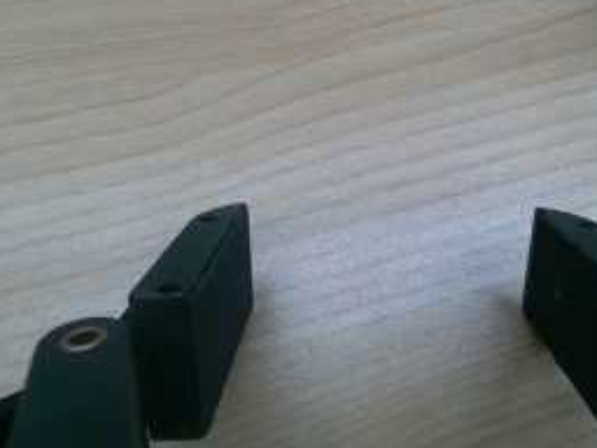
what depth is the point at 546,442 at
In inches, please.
3.7 in
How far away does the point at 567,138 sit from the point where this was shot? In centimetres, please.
12.6 cm
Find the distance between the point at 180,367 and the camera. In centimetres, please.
6.9 cm
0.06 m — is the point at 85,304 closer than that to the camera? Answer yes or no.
no
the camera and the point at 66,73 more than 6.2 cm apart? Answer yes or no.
yes
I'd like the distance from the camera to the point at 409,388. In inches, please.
3.9 in
